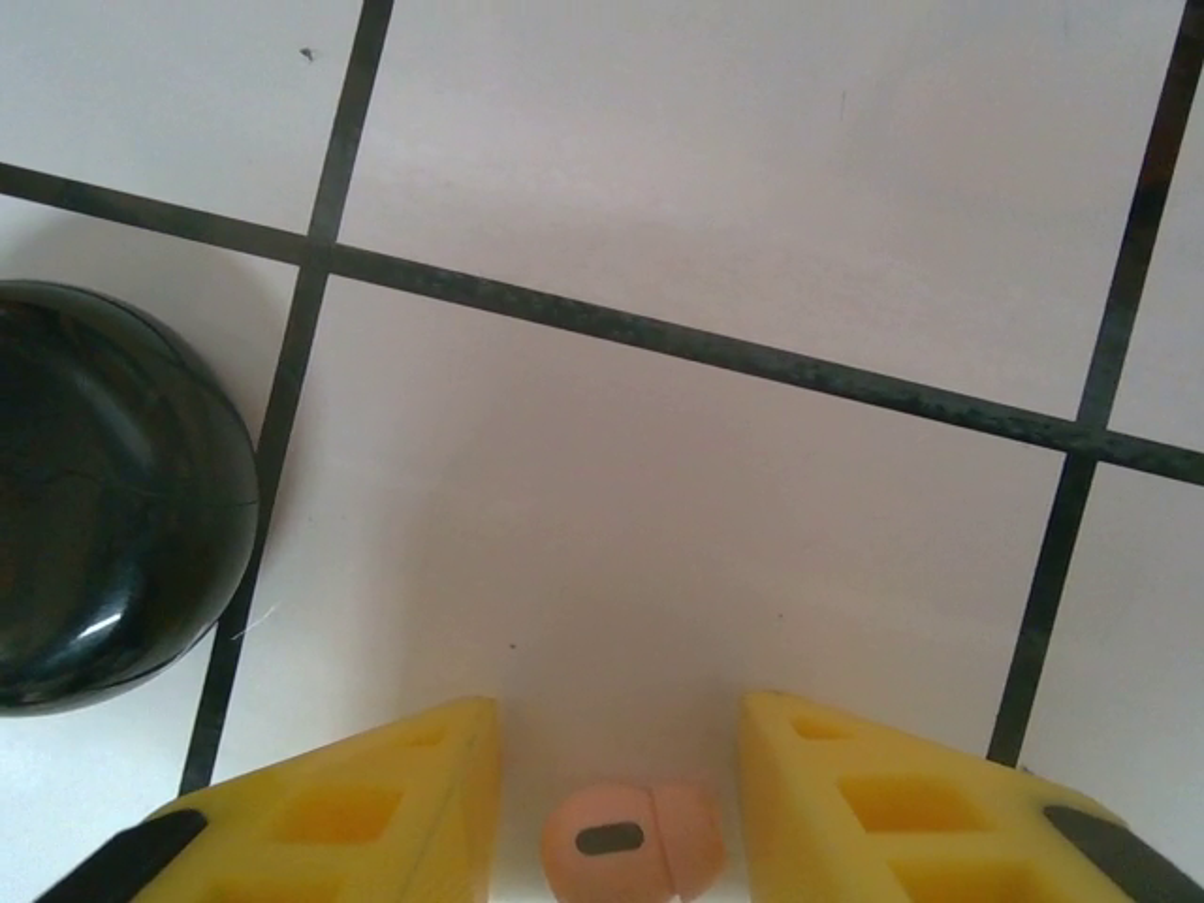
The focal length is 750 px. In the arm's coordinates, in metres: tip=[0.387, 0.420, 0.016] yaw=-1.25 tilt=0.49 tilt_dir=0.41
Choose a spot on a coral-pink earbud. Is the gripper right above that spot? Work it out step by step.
Coral-pink earbud: at (631, 841)
Where the gripper would land: (618, 728)
Error right in the image ≈ 0.001 m
Error up in the image ≈ -0.009 m
Image right, in the arm's axes = (cos(yaw), sin(yaw)) = (cos(-1.25), sin(-1.25)) = (0.315, -0.949)
Image up, in the arm's axes = (-sin(yaw), cos(yaw)) = (0.949, 0.315)
Move = error right * image right + error up * image up = 0.001 * (0.315, -0.949) + (-0.009) * (0.949, 0.315) = (-0.008, -0.004) m
New position = tip + move = (0.387, 0.420) + (-0.008, -0.004) = (0.379, 0.416) m
Distance to move = sqrt((-0.008)^2 + (-0.004)^2) = 0.009 m
Lined up (within 0.02 m)? 0.009 < 0.02, so yes
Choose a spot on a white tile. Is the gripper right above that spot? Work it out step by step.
White tile: at (753, 226)
Where the gripper would land: (618, 728)
Error right in the image ≈ 0.018 m
Error up in the image ≈ 0.064 m
Image right, in the arm's axes = (cos(yaw), sin(yaw)) = (cos(-1.25), sin(-1.25)) = (0.315, -0.949)
Image up, in the arm's axes = (-sin(yaw), cos(yaw)) = (0.949, 0.315)
Move = error right * image right + error up * image up = 0.018 * (0.315, -0.949) + 0.064 * (0.949, 0.315) = (0.066, 0.003) m
New position = tip + move = (0.387, 0.420) + (0.066, 0.003) = (0.453, 0.423) m
Distance to move = sqrt(0.066^2 + 0.003^2) = 0.066 m
Lined up (within 0.02 m)? 0.066 >= 0.02, so no
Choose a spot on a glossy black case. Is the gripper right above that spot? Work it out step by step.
Glossy black case: at (95, 499)
Where the gripper would land: (618, 728)
Error right in the image ≈ -0.055 m
Error up in the image ≈ 0.031 m
Image right, in the arm's axes = (cos(yaw), sin(yaw)) = (cos(-1.25), sin(-1.25)) = (0.315, -0.949)
Image up, in the arm's axes = (-sin(yaw), cos(yaw)) = (0.949, 0.315)
Move = error right * image right + error up * image up = -0.055 * (0.315, -0.949) + 0.031 * (0.949, 0.315) = (0.012, 0.062) m
New position = tip + move = (0.387, 0.420) + (0.012, 0.062) = (0.399, 0.482) m
Distance to move = sqrt(0.012^2 + 0.062^2) = 0.063 m
Lined up (within 0.02 m)? 0.063 >= 0.02, so no
